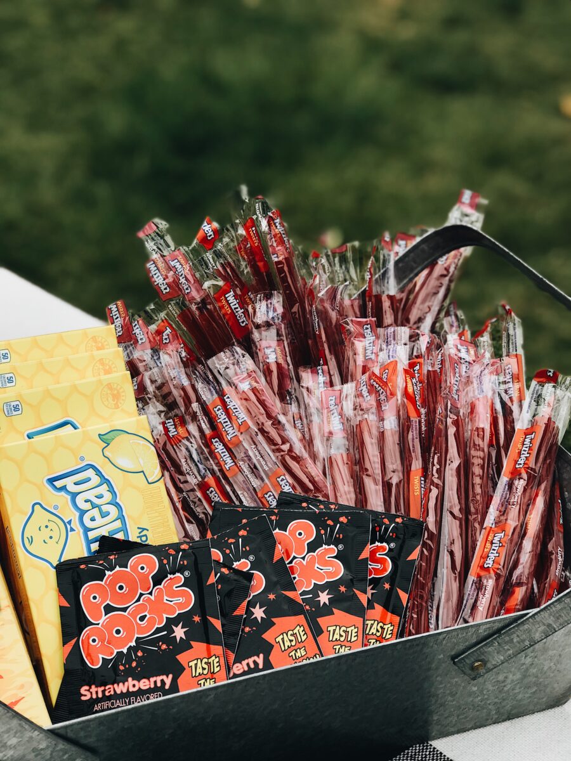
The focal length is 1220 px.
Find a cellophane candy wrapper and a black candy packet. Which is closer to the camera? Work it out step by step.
Cellophane candy wrapper: at (453, 488), depth ≈ 73.3 cm
Black candy packet: at (137, 627), depth ≈ 65.2 cm
Compare the depths: 65.2 < 73.3
Closer: black candy packet
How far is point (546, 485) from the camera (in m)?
0.725
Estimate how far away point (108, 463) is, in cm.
68.9
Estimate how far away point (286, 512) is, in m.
0.680
